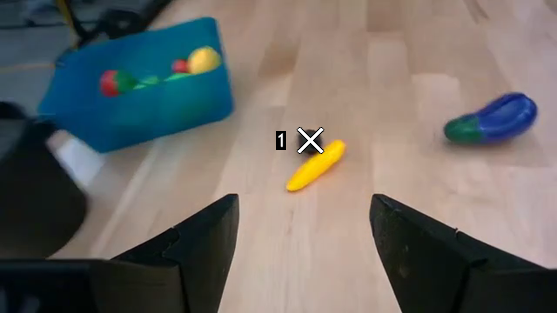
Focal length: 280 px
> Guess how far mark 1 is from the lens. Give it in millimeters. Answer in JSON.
{"value_mm": 255}
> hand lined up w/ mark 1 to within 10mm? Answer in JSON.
{"value": false}
